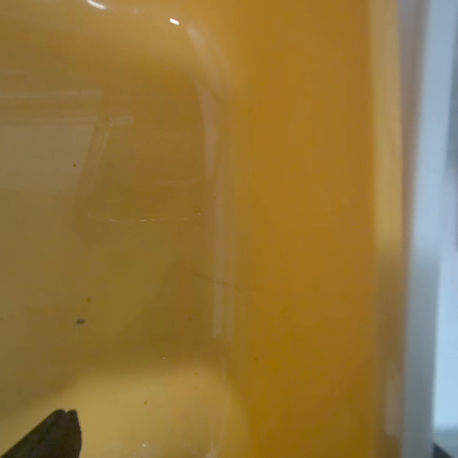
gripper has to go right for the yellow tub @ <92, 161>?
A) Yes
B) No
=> B
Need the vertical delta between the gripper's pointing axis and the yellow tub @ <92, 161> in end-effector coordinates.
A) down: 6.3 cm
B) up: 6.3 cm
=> B
